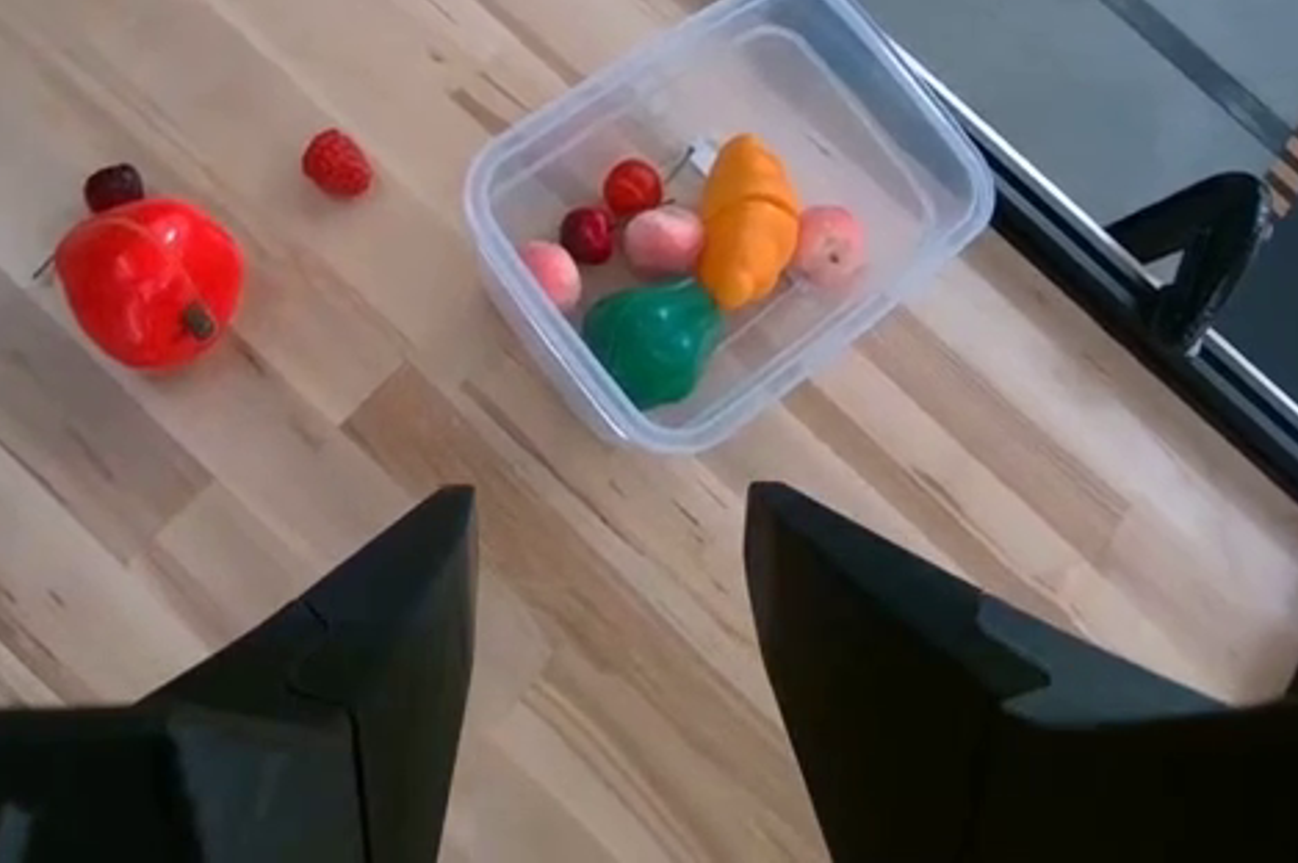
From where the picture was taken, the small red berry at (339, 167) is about 35.2 centimeters away.
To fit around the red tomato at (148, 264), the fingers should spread 5.7 centimeters.
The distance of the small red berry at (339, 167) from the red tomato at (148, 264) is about 8.8 centimeters.
